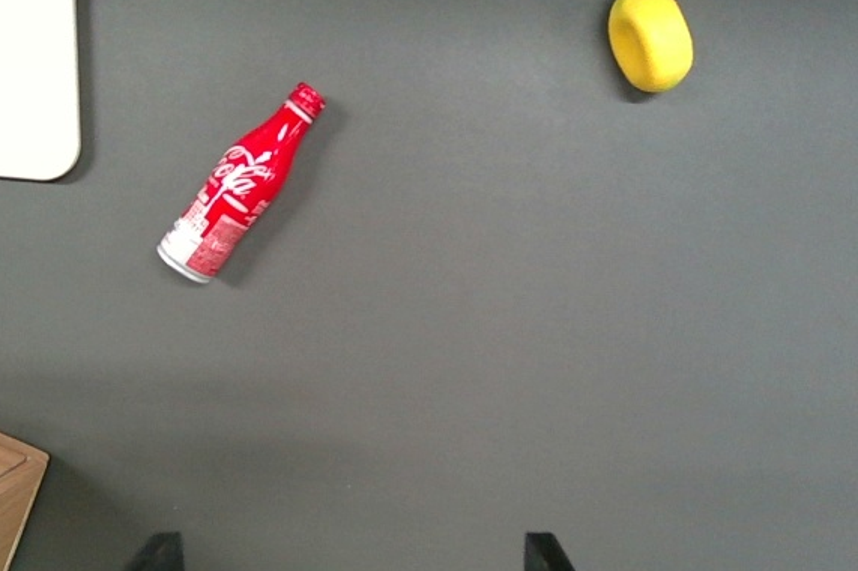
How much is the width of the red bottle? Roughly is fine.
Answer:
Approx. 5 centimetres
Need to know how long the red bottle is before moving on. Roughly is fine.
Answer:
Approx. 19 centimetres
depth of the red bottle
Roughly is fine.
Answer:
Approx. 47 centimetres
